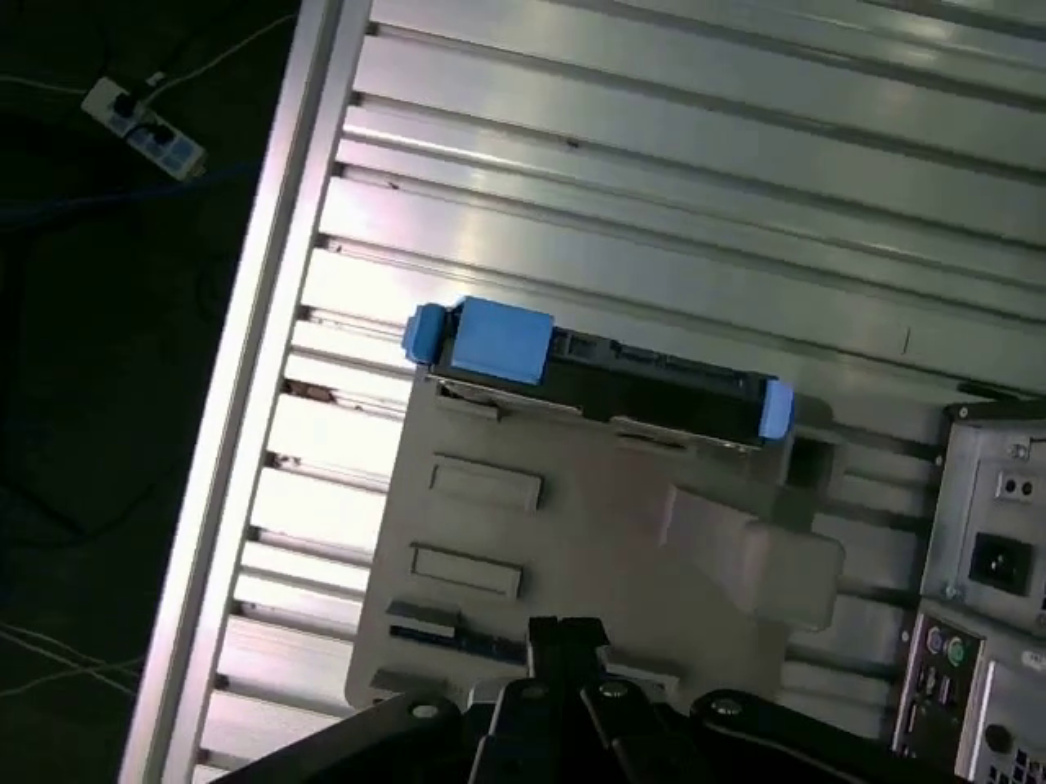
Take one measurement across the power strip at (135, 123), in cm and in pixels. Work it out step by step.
True size ≈ 24.0 cm
Opposite edges: (90, 90), (200, 172)
Size in pixels = sqrt((200 - 90)^2 + (172 - 90)^2) = 137 px
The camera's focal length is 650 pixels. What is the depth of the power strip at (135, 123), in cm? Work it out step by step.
Depth = focal length * true size / size in pixels = 650 * 24.0 / 137 = 113.9 cm
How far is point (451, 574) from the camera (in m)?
0.33
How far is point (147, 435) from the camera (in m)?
1.15
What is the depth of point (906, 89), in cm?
34.8
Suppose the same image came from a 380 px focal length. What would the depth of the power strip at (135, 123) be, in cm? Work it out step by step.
Depth = focal length * true size / size in pixels = 380 * 24.0 / 137 = 66.6 cm
